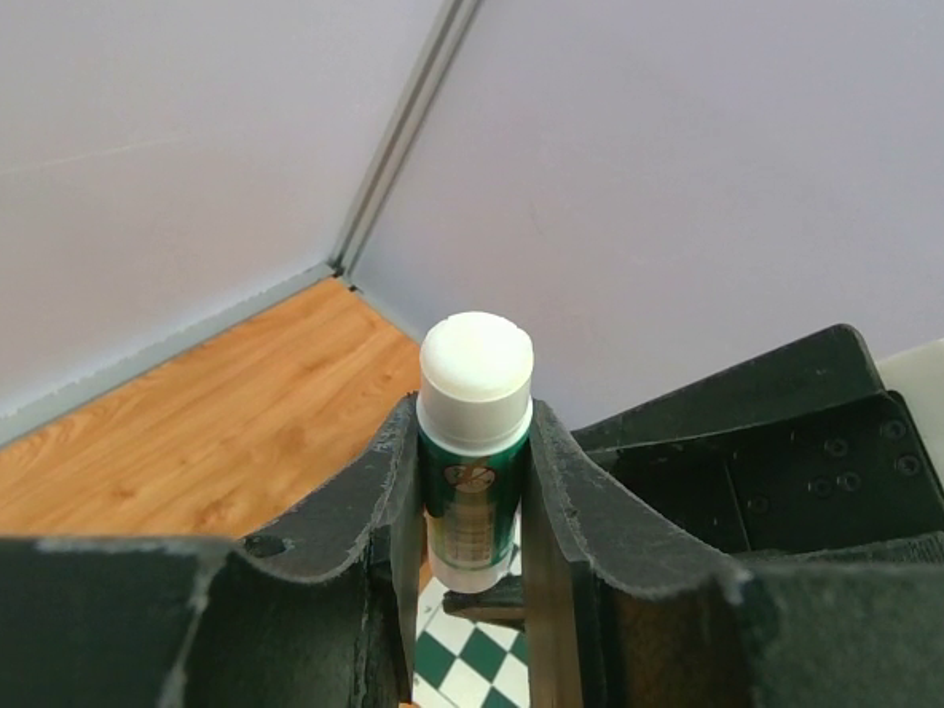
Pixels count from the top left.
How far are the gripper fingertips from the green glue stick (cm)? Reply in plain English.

The green glue stick sits 4.7 centimeters from the gripper's fingertips.

